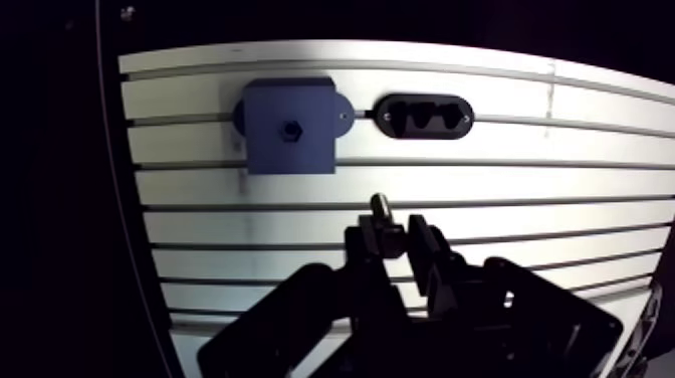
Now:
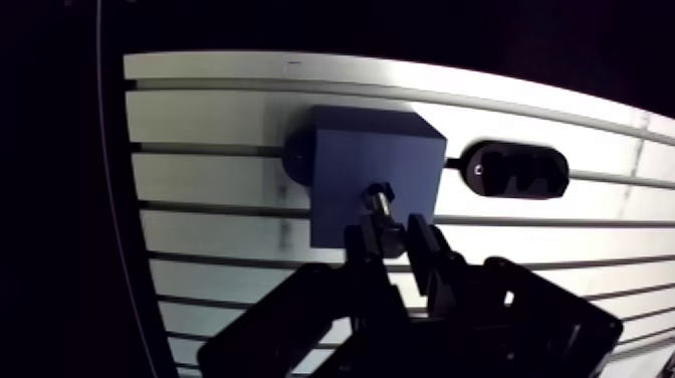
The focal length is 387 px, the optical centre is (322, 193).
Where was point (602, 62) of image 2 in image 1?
[494, 21]
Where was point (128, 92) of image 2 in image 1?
[122, 83]
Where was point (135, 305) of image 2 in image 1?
[133, 254]
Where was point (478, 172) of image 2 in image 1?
[387, 119]
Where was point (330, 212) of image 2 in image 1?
[259, 147]
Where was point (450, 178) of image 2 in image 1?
[364, 126]
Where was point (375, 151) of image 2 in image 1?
[284, 99]
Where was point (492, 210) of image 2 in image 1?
[405, 152]
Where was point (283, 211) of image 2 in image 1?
[240, 162]
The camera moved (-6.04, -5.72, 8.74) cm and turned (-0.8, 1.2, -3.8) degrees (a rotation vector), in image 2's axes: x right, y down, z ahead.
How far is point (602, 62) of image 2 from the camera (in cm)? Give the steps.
In image 1: (494, 21)
Lens distortion: too large to triangulate
Depth ~ 25.5 cm
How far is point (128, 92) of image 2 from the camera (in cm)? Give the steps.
In image 1: (122, 83)
Lens distortion: too large to triangulate
Depth ~ 26.0 cm
